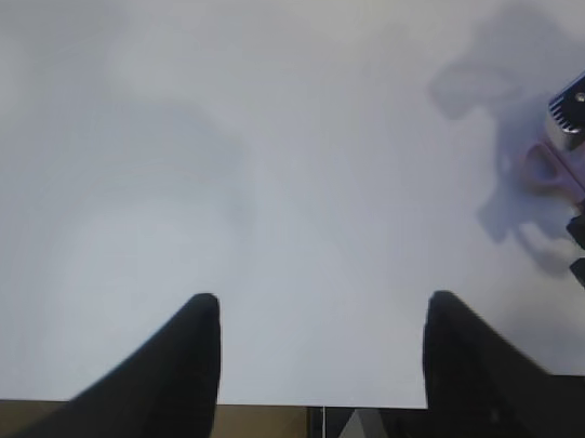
[request] Give the depth of the surface at (208, 149) relative to the camera.
[reply] Roughly 15.2 inches.
[request] How far is the surface at (326, 43) from me, looking through this camera?
[reply] Roughly 15.2 inches.
[request] how far away is the surface at (550, 327) from the camera in this shot
[reply] Roughly 14.9 inches.
[request] Is the surface at (66, 341) more than 29 inches from where the picture was taken?
[reply] No.
[request] Find the distance between the surface at (288, 257) and the camera.
[reply] Roughly 15.0 inches.
